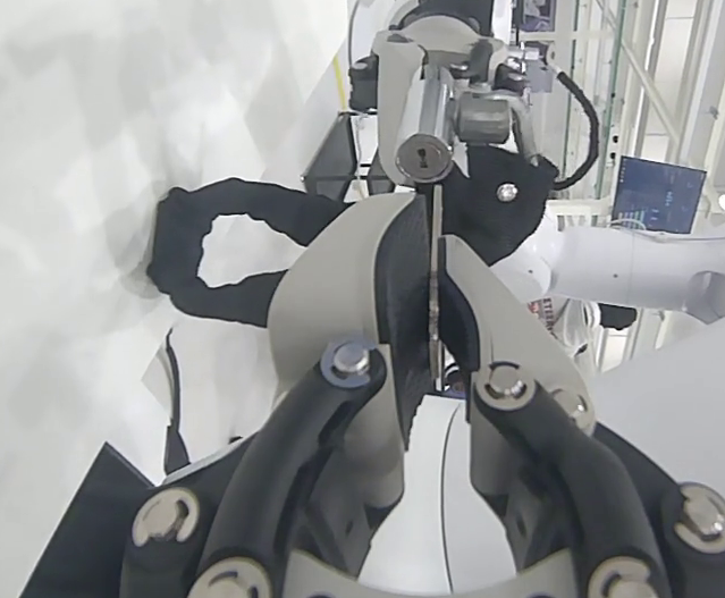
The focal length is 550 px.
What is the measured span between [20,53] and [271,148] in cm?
25.3

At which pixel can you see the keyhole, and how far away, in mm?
(423, 156), 164 mm

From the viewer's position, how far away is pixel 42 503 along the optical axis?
251mm

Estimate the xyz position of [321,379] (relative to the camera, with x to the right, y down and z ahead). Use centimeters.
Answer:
(-0.6, 1.3, 9.2)

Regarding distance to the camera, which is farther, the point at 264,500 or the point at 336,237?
the point at 336,237

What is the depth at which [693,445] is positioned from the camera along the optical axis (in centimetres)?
36.5

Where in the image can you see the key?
(438, 267)

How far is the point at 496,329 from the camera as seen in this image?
0.101 m

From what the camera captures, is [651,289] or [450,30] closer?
[450,30]

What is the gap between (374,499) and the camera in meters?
0.101

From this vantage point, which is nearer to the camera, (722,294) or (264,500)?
(264,500)

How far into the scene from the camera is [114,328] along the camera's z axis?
0.291m

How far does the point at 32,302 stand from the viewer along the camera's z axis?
0.239 metres

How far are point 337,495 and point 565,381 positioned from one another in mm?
42

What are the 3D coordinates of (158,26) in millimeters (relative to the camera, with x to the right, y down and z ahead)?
(-118, -155, 306)

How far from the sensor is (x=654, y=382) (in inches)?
16.50

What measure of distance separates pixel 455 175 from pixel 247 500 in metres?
0.152

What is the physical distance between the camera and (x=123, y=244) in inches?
11.52

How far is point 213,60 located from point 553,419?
0.361 m
